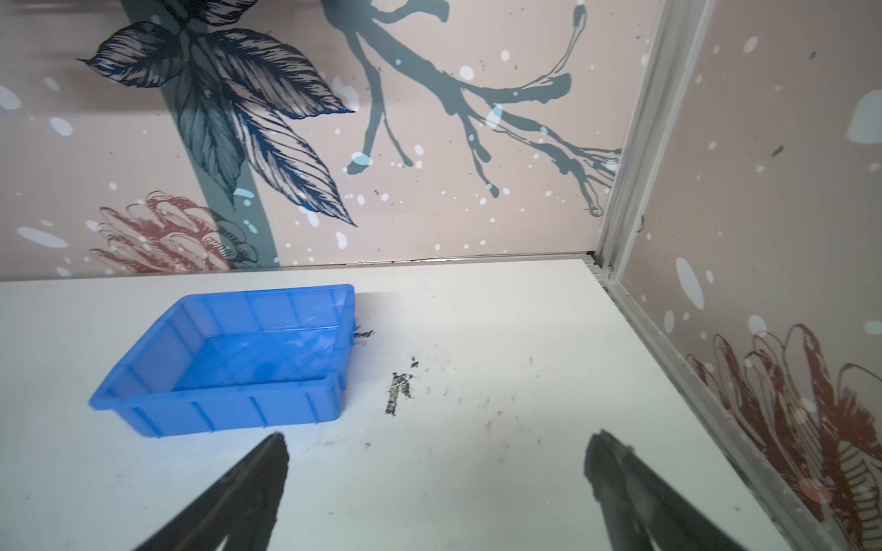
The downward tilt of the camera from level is 35°.
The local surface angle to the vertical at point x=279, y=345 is 87°.
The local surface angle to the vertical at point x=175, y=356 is 3°.
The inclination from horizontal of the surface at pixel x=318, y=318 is 85°.
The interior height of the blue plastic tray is 5.5 cm.
